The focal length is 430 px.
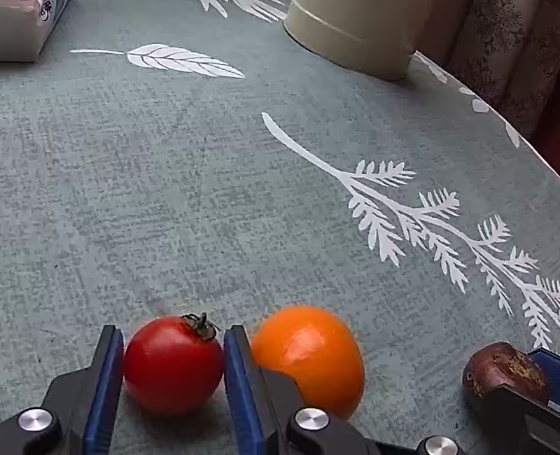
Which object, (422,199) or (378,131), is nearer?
(422,199)

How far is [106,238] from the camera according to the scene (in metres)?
0.153

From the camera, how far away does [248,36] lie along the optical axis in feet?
1.079

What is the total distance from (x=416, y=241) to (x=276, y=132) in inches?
3.70

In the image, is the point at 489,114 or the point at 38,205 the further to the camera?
the point at 489,114

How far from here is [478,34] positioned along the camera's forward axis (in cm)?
82.4

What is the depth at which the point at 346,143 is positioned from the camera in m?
0.248

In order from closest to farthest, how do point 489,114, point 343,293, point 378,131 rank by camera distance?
1. point 343,293
2. point 378,131
3. point 489,114

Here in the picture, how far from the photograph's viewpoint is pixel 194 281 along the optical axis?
15.6 centimetres

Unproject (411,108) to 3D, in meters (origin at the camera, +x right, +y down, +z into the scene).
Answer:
(0.109, -0.093, 0.326)

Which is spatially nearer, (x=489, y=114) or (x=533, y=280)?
(x=533, y=280)

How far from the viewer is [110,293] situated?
14.0 centimetres

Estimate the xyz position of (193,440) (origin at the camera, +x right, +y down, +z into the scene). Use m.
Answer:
(-0.023, 0.065, 0.117)

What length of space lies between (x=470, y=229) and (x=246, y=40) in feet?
0.709

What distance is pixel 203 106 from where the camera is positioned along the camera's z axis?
0.748 ft

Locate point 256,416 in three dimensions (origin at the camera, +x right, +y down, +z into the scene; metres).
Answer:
(-0.003, 0.039, 0.084)

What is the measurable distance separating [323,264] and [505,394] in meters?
0.093

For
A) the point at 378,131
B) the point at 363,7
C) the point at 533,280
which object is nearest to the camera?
the point at 533,280

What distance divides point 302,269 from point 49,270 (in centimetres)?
9.9

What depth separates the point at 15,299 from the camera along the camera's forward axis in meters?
0.124

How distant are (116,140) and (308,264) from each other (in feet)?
0.343

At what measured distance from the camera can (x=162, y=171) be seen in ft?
0.611

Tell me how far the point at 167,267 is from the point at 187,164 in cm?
5.9
